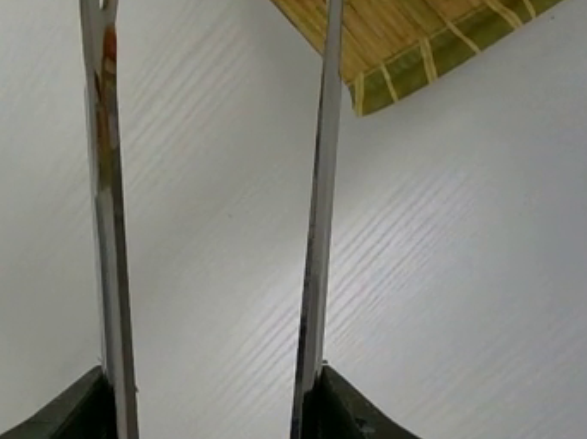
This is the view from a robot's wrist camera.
Of point (121, 292) and point (363, 9), which has the smaller depth? point (363, 9)
Distance, point (121, 292) to point (28, 240)? Answer in m. Roughly is fine. Just the number. 0.05
what depth is point (131, 321) at
Answer in m. Roughly is fine. Just the number. 0.34
Let me check the distance from point (225, 162) to point (131, 321). Answer in m. Roughly is fine. Just the number. 0.10
From this vantage point, how far off is point (42, 91)? Answer in m. Roughly is fine. Just the number. 0.32
Along the viewing direction, how far away is point (225, 162)? Answer in m. Roughly is fine. Just the number. 0.32
